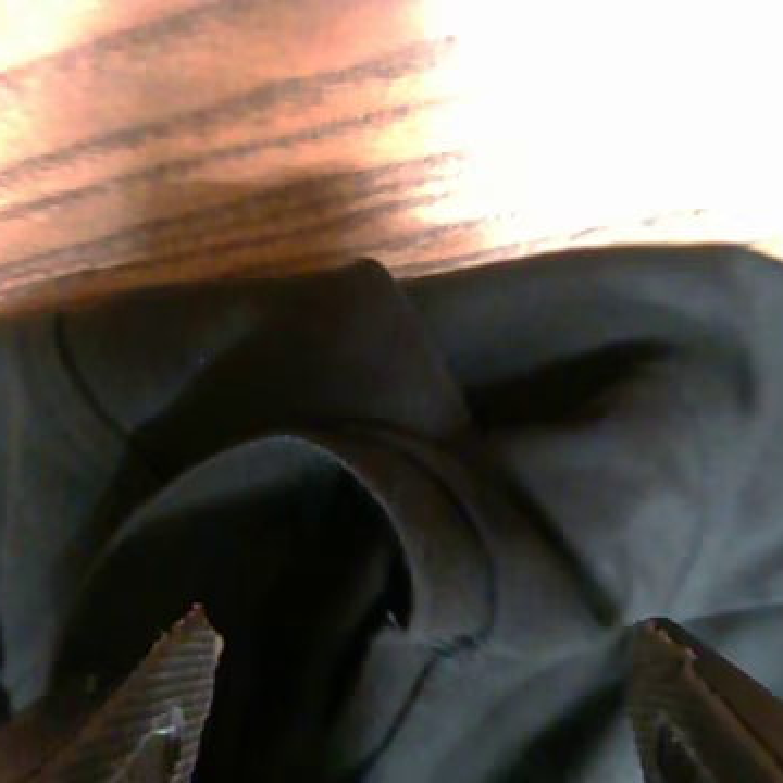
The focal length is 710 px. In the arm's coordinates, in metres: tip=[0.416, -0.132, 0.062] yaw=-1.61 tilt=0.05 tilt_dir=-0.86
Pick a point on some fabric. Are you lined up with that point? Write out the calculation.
Fabric: pixel (455, 468)
Where the gripper would land: (416, 537)
Gap right in the image ≈ 0.008 m
Gap up in the image ≈ 0.003 m
Image right, in the arm's axes = (cos(yaw), sin(yaw)) = (cos(-1.61), sin(-1.61)) = (-0.039, -0.999)
Image up, in the arm's axes = (-sin(yaw), cos(yaw)) = (0.999, -0.039)
Move = gap right · image right + gap up · image up = 0.008 · (-0.039, -0.999) + 0.003 · (0.999, -0.039) = (0.003, -0.008) m
New position = tip + move = (0.416, -0.132) + (0.003, -0.008) = (0.419, -0.140) m
Distance to move = √(0.003² + (-0.008)²) = 0.009 m
Lined up (within 0.02 m)? 0.009 < 0.02, so yes
